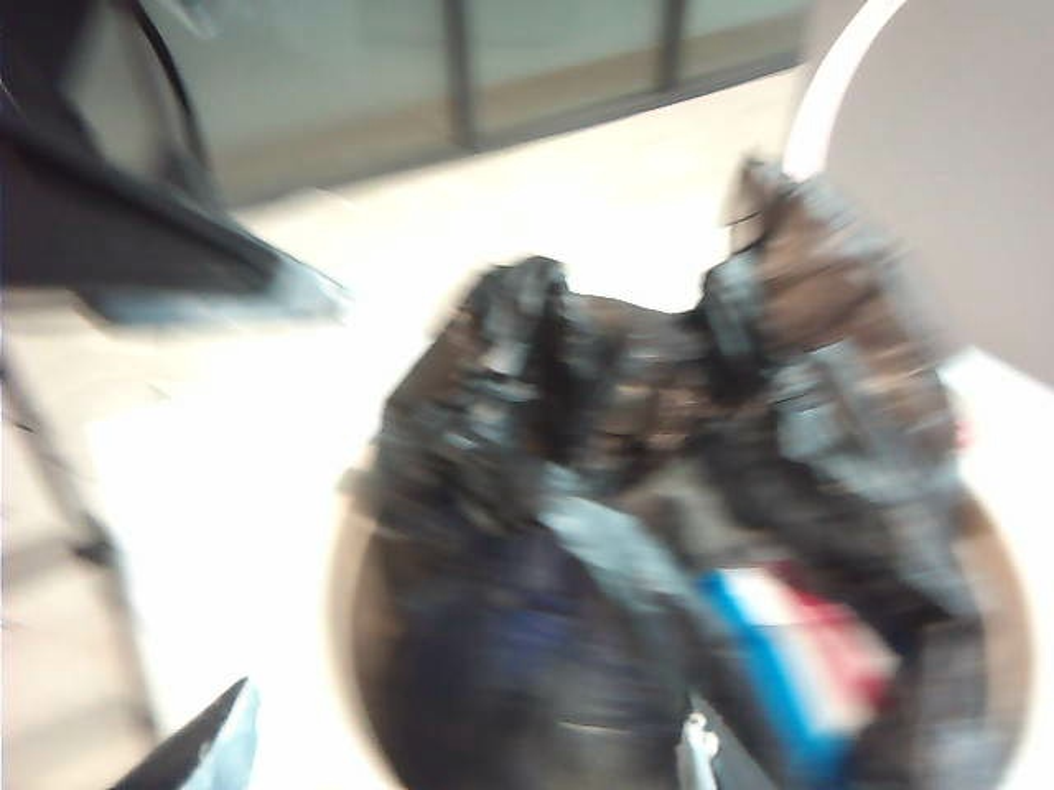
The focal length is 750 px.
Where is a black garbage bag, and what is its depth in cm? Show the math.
Location: (590, 456)
Edges: (376, 476), (956, 476)
Span in the image = 956 - 376 = 580 px
Actual span ≈ 18.6 cm
Depth = focal length * actual span / span in the image = 750 * 18.6 / 580 = 24.1 cm
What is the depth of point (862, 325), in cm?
23.7
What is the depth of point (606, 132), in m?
3.256
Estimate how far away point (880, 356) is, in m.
0.240
